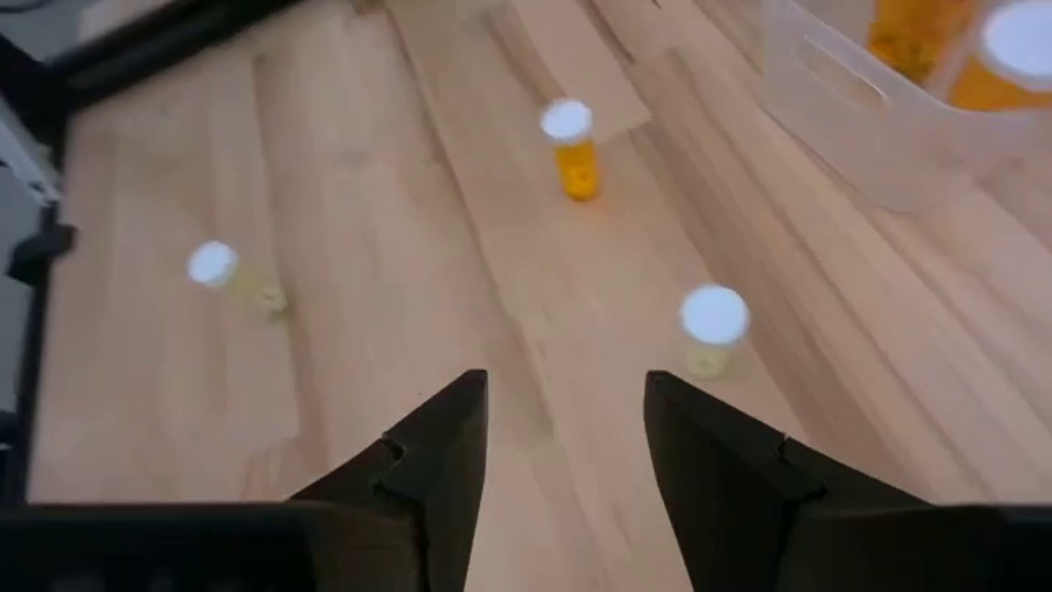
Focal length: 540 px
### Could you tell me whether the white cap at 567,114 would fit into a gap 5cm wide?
Yes.

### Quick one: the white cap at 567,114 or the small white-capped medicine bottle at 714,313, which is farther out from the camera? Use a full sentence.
From the camera's viewpoint, the farther of the small white-capped medicine bottle at 714,313 and the white cap at 567,114 is the white cap.

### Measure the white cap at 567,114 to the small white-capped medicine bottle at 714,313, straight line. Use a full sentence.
A straight line from the white cap at 567,114 to the small white-capped medicine bottle at 714,313 would be 134mm long.

